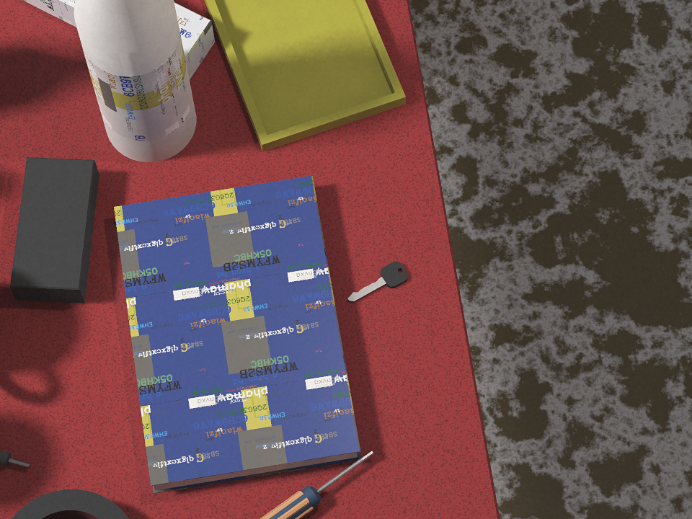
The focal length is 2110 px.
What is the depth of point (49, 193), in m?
1.706
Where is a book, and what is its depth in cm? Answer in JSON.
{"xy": [235, 335], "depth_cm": 166.3}
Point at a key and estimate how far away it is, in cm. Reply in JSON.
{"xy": [386, 278], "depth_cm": 169.9}
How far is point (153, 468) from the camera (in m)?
1.622
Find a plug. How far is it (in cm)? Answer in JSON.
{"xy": [8, 460], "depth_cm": 164.2}
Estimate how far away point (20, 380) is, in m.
1.675
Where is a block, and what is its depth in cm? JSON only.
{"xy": [55, 230], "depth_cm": 169.3}
